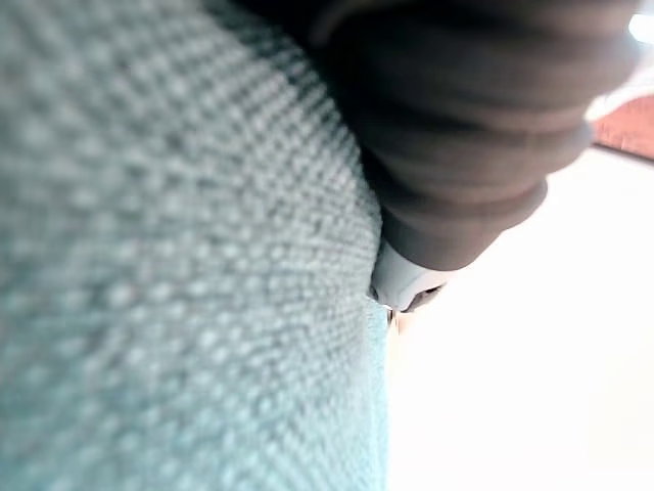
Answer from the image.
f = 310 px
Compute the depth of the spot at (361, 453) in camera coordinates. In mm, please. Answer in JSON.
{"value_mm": 102}

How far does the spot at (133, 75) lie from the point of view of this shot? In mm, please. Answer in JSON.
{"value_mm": 43}

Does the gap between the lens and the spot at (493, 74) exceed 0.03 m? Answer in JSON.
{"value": true}

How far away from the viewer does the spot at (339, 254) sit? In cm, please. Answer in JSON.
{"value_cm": 7.6}

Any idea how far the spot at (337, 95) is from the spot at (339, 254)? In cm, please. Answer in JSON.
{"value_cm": 3.4}

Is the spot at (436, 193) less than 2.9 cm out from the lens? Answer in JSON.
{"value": false}

